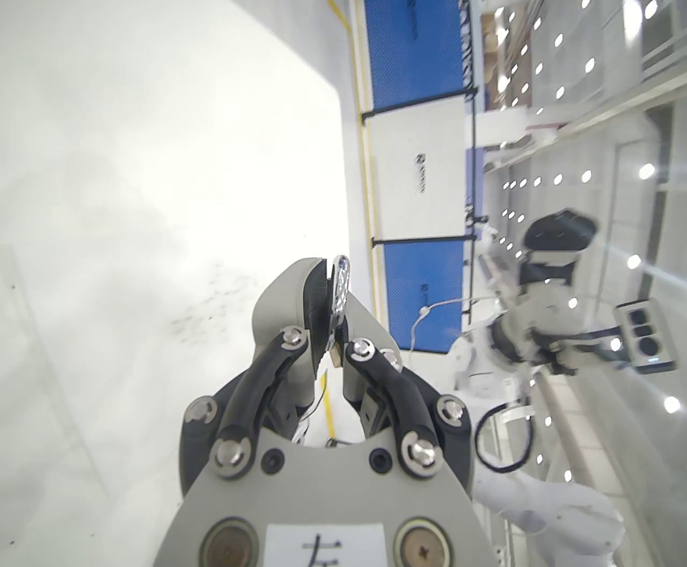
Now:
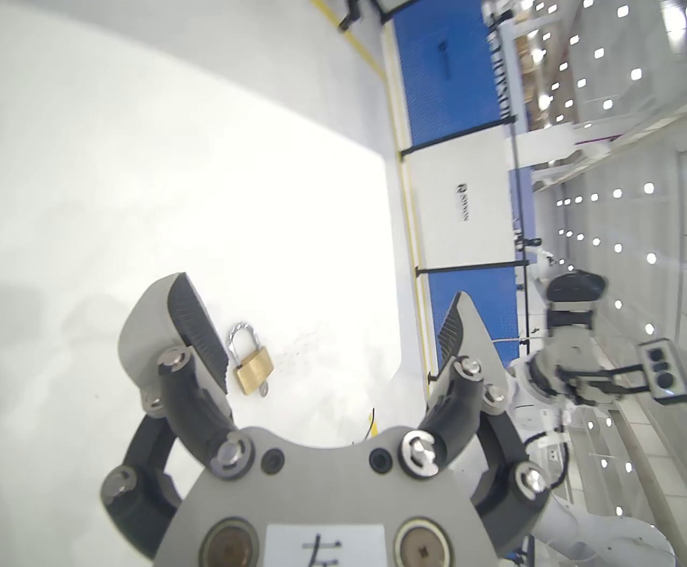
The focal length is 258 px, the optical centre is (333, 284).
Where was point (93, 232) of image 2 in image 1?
out of view
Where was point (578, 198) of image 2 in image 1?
[523, 182]
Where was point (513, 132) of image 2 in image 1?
[474, 110]
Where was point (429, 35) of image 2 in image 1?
out of view
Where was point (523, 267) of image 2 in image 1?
[471, 242]
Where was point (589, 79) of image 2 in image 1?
[546, 65]
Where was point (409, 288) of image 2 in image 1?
[364, 258]
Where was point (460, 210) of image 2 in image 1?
[417, 181]
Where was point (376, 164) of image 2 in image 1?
[332, 94]
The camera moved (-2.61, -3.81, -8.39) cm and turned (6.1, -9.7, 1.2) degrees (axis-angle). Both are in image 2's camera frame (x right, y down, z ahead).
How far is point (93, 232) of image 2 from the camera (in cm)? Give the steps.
Match in image 1: out of view, so can't triangulate
Depth by eye: about 18.1 cm
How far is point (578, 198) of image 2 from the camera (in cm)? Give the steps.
Match in image 1: (523, 182)
Lens distortion: too large to triangulate
Depth by eye: about 516.8 cm
